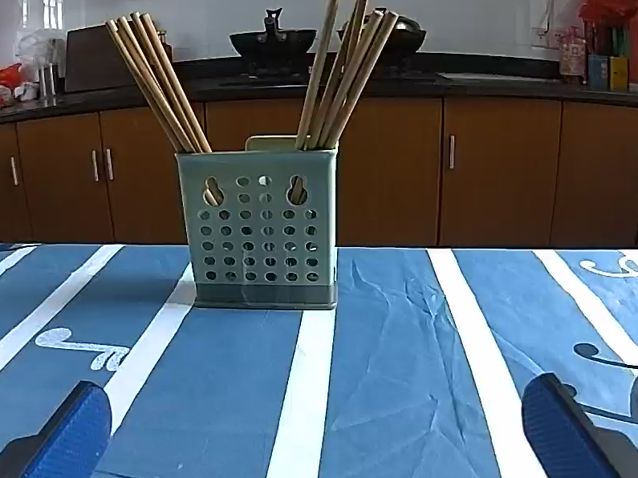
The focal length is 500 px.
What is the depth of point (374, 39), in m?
0.32
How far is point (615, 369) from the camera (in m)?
0.32
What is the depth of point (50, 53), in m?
1.89
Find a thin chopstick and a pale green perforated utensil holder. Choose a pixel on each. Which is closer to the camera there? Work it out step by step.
Thin chopstick: at (392, 18), depth ≈ 30.4 cm
Pale green perforated utensil holder: at (258, 206), depth ≈ 39.3 cm
Compare the depths: 30.4 < 39.3
Answer: thin chopstick
